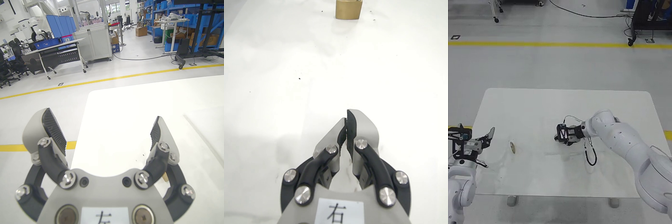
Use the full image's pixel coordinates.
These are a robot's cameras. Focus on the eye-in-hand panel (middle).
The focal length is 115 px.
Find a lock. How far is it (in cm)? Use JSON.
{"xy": [349, 8], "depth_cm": 19.0}
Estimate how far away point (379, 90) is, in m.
0.177
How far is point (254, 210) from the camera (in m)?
0.130
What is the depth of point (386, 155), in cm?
15.7
